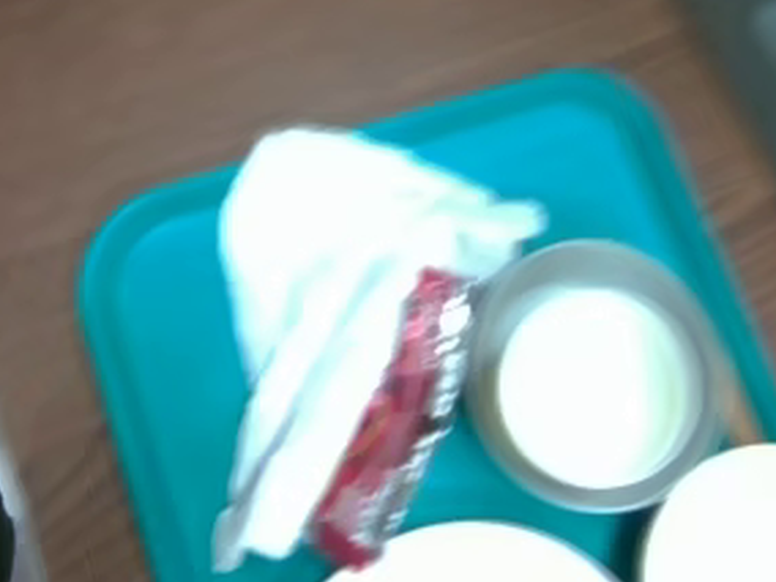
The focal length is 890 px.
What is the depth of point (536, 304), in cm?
39.8
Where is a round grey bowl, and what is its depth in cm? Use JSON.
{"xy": [588, 260], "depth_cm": 40.8}
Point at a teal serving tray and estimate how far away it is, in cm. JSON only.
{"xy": [553, 137], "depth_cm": 47.1}
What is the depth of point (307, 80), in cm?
45.7
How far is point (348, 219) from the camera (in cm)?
43.0
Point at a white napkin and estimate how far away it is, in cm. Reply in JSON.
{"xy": [345, 217], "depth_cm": 43.1}
